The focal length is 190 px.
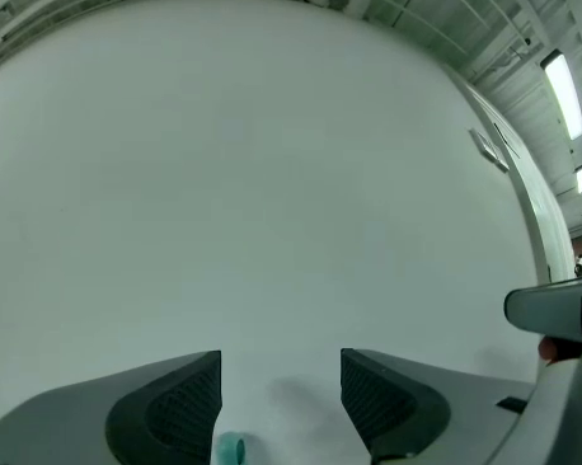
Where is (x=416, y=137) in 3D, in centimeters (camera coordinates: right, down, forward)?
(20.8, -16.4, 28.1)

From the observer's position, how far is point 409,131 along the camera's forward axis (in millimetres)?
283

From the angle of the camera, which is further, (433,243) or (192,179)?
(433,243)

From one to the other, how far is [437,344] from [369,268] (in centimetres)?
12.9

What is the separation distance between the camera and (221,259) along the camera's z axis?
141mm

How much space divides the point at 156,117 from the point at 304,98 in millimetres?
183

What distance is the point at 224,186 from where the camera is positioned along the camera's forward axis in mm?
163

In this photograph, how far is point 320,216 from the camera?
0.574 feet

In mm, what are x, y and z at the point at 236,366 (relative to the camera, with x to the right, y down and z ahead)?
(-39, 97, 116)

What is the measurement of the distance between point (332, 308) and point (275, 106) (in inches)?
9.22

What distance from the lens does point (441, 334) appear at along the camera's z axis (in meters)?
0.168

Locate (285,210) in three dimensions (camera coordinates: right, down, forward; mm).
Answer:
(-5, -20, 169)

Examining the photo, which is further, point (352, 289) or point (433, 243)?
point (433, 243)

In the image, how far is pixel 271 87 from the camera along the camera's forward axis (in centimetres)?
23.3

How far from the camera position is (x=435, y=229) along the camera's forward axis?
0.214 m

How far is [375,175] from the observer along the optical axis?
0.214 meters

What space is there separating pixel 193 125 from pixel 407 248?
262 millimetres

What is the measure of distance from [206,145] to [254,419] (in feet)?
0.808

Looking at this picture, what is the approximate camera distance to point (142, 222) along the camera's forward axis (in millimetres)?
135

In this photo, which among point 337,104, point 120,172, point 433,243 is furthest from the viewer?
point 337,104

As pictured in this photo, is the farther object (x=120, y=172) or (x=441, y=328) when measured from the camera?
(x=441, y=328)

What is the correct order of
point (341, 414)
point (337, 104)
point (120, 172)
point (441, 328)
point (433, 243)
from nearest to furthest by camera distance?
point (341, 414) < point (120, 172) < point (441, 328) < point (433, 243) < point (337, 104)

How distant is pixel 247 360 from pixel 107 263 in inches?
5.41
